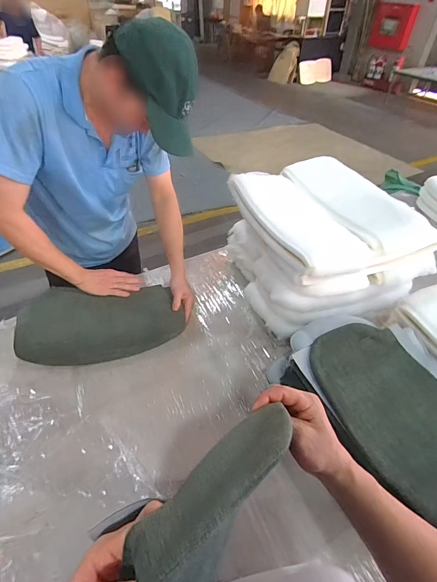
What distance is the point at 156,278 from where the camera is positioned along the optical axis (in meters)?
1.132

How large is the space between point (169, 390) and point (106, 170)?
2.045ft

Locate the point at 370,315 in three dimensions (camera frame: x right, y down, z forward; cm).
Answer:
(50.7, 8.2, 106.1)

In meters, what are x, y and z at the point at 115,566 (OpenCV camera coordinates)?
(-0.080, 0.214, 0.247)

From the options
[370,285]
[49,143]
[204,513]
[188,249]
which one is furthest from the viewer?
[188,249]

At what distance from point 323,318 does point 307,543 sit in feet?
1.581

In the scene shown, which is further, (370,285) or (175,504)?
(370,285)

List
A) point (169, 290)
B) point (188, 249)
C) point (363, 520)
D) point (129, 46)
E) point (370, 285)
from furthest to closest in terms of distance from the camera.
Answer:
point (188, 249), point (169, 290), point (370, 285), point (129, 46), point (363, 520)

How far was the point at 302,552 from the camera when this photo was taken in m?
0.586

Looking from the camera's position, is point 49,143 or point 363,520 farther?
point 49,143

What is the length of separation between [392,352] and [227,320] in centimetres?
45.4

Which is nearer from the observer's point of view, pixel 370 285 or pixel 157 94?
pixel 157 94

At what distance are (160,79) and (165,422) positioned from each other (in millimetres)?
754

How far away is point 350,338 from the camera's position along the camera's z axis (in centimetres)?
75.0

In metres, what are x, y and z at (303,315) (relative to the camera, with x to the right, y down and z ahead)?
(0.228, 0.066, 0.847)

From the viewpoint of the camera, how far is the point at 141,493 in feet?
2.068

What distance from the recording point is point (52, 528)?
601mm

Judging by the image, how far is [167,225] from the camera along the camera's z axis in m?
1.017

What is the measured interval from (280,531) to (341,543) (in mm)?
112

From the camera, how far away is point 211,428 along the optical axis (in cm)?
74.3

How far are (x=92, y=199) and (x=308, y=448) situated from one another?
83.4cm

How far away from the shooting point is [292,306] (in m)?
0.852

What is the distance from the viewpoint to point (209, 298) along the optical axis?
105.7 cm
